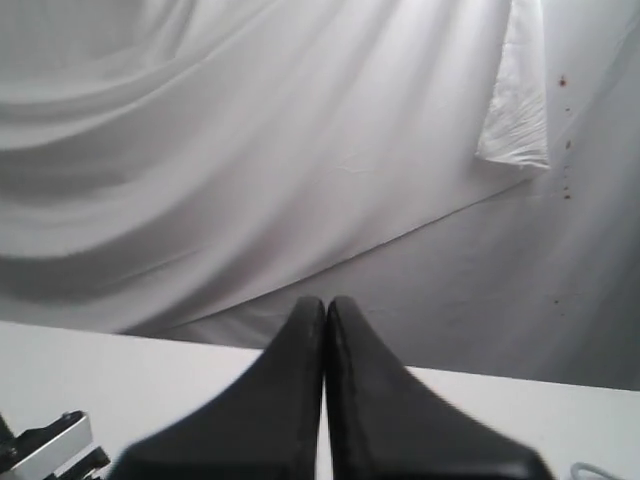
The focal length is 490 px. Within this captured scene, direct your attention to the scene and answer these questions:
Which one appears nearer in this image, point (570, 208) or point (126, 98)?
point (570, 208)

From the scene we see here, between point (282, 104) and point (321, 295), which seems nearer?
point (282, 104)

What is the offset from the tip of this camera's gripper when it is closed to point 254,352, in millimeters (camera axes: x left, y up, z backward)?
(109, -187, -697)

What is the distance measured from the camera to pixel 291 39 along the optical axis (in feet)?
3.758

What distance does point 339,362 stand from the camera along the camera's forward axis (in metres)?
0.088

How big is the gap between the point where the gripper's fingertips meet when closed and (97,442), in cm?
62.6

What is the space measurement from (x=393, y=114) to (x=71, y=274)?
3.366ft

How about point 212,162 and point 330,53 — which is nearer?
point 330,53

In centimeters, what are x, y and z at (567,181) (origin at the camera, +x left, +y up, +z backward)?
(-54.6, 8.3, -109.3)

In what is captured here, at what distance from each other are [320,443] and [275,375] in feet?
1.849

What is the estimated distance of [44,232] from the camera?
4.714 feet

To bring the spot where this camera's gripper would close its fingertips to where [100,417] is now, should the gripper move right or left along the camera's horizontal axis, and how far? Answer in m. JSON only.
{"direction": "left", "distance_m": 0.298}

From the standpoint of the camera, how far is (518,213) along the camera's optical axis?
113.3 cm

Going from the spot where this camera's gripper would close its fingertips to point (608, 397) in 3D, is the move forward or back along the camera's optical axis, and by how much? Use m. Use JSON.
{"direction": "forward", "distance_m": 0.505}

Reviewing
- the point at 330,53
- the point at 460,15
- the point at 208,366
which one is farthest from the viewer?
the point at 330,53

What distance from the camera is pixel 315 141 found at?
3.933 ft

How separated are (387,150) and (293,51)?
0.318 meters

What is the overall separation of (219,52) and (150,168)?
0.368 meters

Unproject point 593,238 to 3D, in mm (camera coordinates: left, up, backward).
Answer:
(-608, -43, -1103)

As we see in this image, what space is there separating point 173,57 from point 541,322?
3.591ft

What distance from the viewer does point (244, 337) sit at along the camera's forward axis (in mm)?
1410

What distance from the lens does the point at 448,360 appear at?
49.69 inches

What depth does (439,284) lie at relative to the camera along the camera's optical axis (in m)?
1.222

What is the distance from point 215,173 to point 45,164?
1.615 ft

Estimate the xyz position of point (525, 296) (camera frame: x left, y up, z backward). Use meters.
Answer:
(-0.488, -0.183, -1.174)

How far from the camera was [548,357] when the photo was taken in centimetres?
118.6

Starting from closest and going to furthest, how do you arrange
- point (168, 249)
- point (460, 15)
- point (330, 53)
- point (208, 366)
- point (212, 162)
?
point (208, 366) < point (460, 15) < point (330, 53) < point (212, 162) < point (168, 249)
